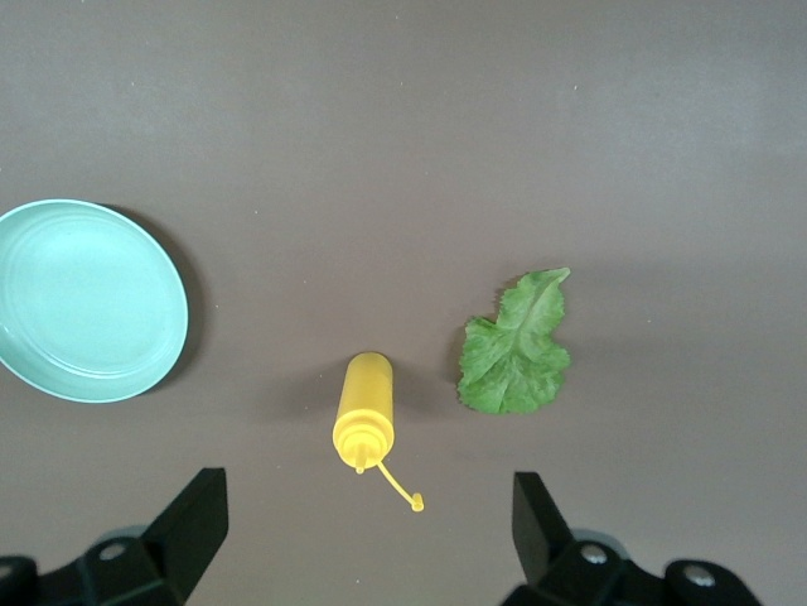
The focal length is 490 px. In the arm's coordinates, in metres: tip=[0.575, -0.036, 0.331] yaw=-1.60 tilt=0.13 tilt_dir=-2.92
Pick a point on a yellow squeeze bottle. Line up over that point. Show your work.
Yellow squeeze bottle: at (362, 429)
Going straight down, the gripper lands at: (382, 286)
Gap right in the picture ≈ -0.015 m
Gap up in the picture ≈ -0.079 m
Picture right, in the arm's axes = (cos(yaw), sin(yaw)) = (cos(-1.60), sin(-1.60)) = (-0.029, -1.000)
Picture up, in the arm's axes = (-sin(yaw), cos(yaw)) = (1.000, -0.029)
Move = gap right · picture right + gap up · picture up = -0.015 · (-0.029, -1.000) + (-0.079) · (1.000, -0.029) = (-0.079, 0.017) m
Target = tip + move = (0.575, -0.036) + (-0.079, 0.017) = (0.496, -0.019) m
Length of the move = √((-0.079)² + 0.017²) = 0.081 m
Already lined up (within 0.02 m)? 0.081 ≥ 0.02, so no
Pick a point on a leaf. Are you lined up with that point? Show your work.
Leaf: at (511, 360)
Going straight down, the gripper lands at: (382, 286)
Gap right in the picture ≈ 0.131 m
Gap up in the picture ≈ -0.077 m
Picture right, in the arm's axes = (cos(yaw), sin(yaw)) = (cos(-1.60), sin(-1.60)) = (-0.029, -1.000)
Picture up, in the arm's axes = (-sin(yaw), cos(yaw)) = (1.000, -0.029)
Move = gap right · picture right + gap up · picture up = 0.131 · (-0.029, -1.000) + (-0.077) · (1.000, -0.029) = (-0.081, -0.129) m
Target = tip + move = (0.575, -0.036) + (-0.081, -0.129) = (0.494, -0.165) m
Length of the move = √((-0.081)² + (-0.129)²) = 0.152 m
Lined up (within 0.02 m)? 0.152 ≥ 0.02, so no
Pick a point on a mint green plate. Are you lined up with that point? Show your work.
Mint green plate: at (93, 303)
Going straight down, the gripper lands at: (382, 286)
Gap right in the picture ≈ -0.283 m
Gap up in the picture ≈ -0.011 m
Picture right, in the arm's axes = (cos(yaw), sin(yaw)) = (cos(-1.60), sin(-1.60)) = (-0.029, -1.000)
Picture up, in the arm's axes = (-sin(yaw), cos(yaw)) = (1.000, -0.029)
Move = gap right · picture right + gap up · picture up = -0.283 · (-0.029, -1.000) + (-0.011) · (1.000, -0.029) = (-0.003, 0.283) m
Target = tip + move = (0.575, -0.036) + (-0.003, 0.283) = (0.572, 0.247) m
Length of the move = √((-0.003)² + 0.283²) = 0.283 m
Lined up (within 0.02 m)? 0.283 ≥ 0.02, so no
